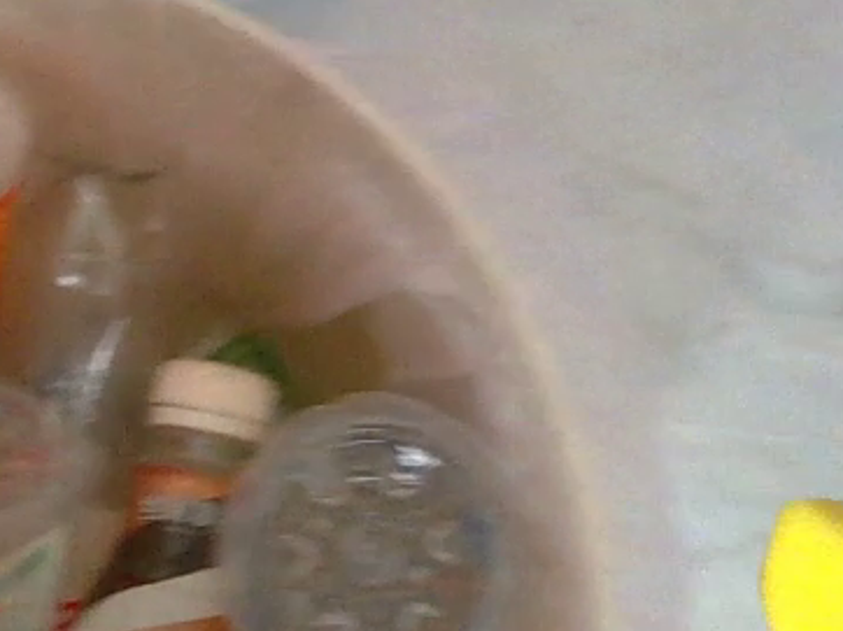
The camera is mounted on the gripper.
**Will moving the gripper forward by 0.2 m overshoot the round cream-walled bin at (287, 168) at the fingertips?**
Yes

**hey, quick one: which side does the round cream-walled bin at (287, 168) need to scoot toward to be centred horizontally in the picture?**
Right

